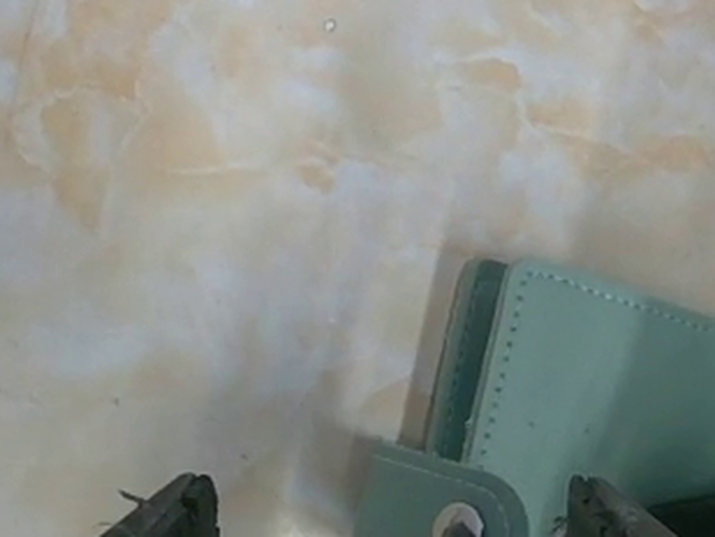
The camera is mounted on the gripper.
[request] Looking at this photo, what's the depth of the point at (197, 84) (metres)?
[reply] 0.187
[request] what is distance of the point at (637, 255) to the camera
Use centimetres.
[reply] 22.2
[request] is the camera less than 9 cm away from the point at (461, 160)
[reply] No.
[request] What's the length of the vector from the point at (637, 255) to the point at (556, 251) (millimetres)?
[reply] 21
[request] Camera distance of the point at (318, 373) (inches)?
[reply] 7.6
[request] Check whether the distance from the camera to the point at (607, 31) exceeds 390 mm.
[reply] No.
